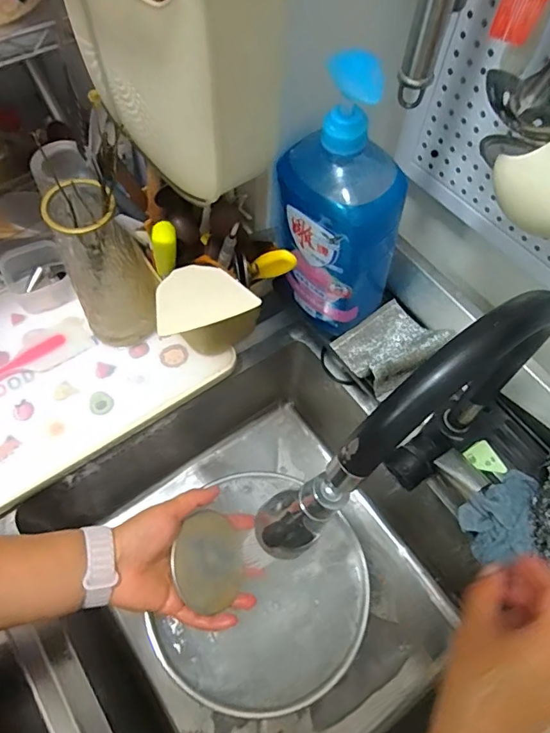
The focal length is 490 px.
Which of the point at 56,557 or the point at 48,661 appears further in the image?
the point at 48,661

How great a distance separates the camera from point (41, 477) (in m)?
0.551

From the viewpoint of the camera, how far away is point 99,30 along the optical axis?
1.063 ft

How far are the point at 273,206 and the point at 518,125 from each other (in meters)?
0.226

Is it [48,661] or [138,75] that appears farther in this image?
[48,661]

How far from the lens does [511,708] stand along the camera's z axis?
0.947 ft

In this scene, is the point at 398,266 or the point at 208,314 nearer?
the point at 208,314

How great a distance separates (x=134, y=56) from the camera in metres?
0.324

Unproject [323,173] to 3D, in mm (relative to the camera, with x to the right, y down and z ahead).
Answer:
(40, -160, 406)

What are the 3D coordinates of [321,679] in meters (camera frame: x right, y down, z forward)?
(0.046, 0.310, 0.484)

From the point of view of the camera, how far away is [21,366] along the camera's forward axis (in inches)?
23.94

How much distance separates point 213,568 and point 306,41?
0.481 meters

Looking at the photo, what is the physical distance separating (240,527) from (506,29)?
0.482 meters

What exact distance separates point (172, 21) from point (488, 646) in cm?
42.5

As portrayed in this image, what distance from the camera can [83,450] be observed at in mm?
567

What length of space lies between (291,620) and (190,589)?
0.128 m

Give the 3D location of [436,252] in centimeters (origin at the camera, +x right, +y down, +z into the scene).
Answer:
(20.6, -14.6, 62.6)

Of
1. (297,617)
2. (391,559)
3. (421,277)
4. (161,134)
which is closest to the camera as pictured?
(161,134)

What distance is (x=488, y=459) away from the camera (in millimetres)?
507

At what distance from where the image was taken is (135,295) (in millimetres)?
565

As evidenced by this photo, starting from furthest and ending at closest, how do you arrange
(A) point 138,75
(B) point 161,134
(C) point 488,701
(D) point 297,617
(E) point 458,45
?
(D) point 297,617 > (E) point 458,45 > (B) point 161,134 > (A) point 138,75 > (C) point 488,701

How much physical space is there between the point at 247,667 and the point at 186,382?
31.7 cm

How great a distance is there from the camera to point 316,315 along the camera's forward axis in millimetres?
567
